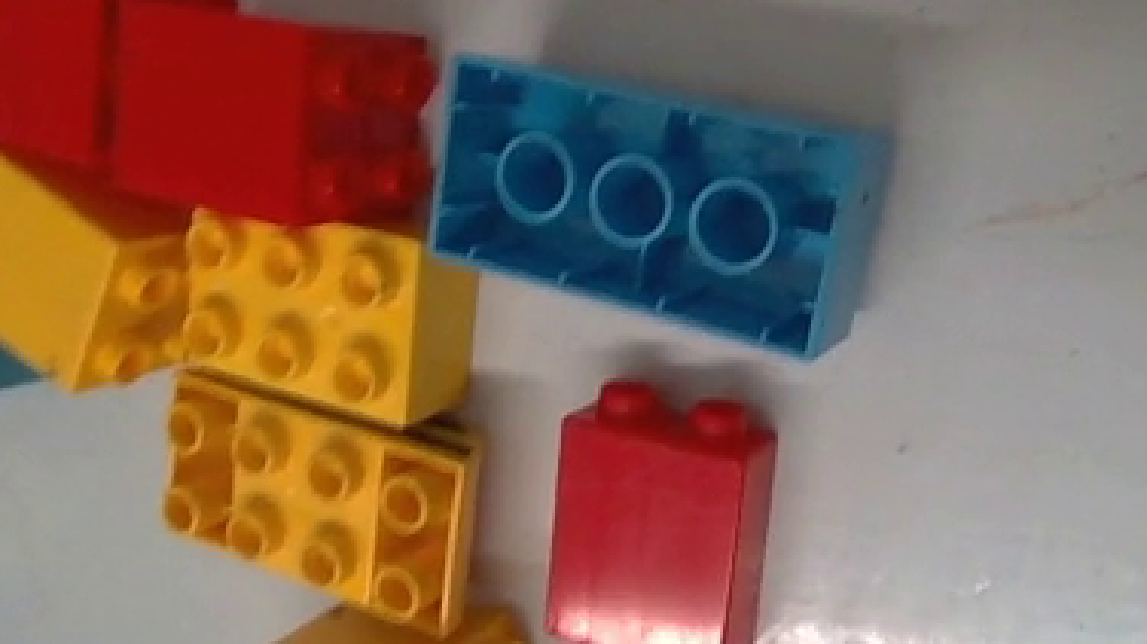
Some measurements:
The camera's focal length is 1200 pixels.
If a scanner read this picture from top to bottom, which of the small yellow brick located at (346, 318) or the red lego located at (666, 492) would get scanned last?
The red lego
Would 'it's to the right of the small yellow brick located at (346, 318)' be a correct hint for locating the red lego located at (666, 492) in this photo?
Yes
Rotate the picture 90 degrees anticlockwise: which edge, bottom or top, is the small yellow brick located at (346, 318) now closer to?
Bottom
